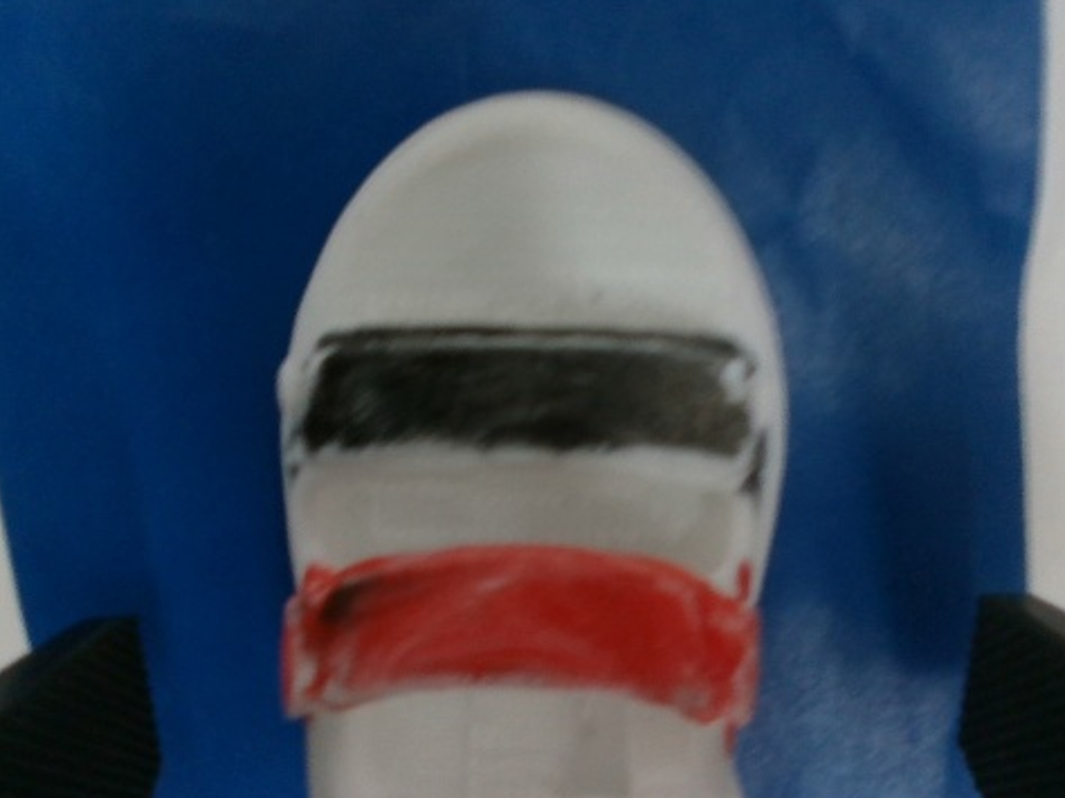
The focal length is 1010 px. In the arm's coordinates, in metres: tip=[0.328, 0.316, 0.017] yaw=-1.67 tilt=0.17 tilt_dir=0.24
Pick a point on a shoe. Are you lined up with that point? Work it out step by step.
Shoe: at (529, 513)
Spot straight below the gripper: (596, 669)
Offset right in the image ≈ -0.007 m
Offset up in the image ≈ 0.021 m
Image right, in the arm's axes = (cos(yaw), sin(yaw)) = (cos(-1.67), sin(-1.67)) = (-0.099, -0.995)
Image up, in the arm's axes = (-sin(yaw), cos(yaw)) = (0.995, -0.099)
Move = offset right × image right + offset up × image up = -0.007 × (-0.099, -0.995) + 0.021 × (0.995, -0.099) = (0.022, 0.005) m
Target = tip + move = (0.328, 0.316) + (0.022, 0.005) = (0.350, 0.321) m
Distance to move = √(0.022² + 0.005²) = 0.023 m
Lined up (within 0.02 m)? 0.023 ≥ 0.02, so no
